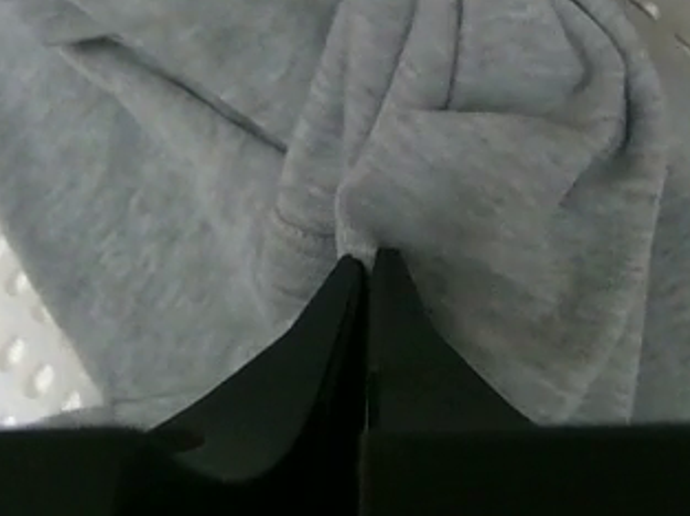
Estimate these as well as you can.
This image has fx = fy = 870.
range to the surface at (217, 435) = 7.8 centimetres
Euclidean the surface at (214, 252)–the surface at (375, 122) = 5.2 centimetres
the surface at (214, 252) camera distance = 17.8 centimetres
the surface at (177, 437) distance to camera = 7.8 centimetres
depth at the surface at (316, 38) = 15.5 centimetres
camera proximity the surface at (157, 402) vs the surface at (375, 122) = the surface at (375, 122)
the surface at (128, 201) z-depth = 18.4 centimetres
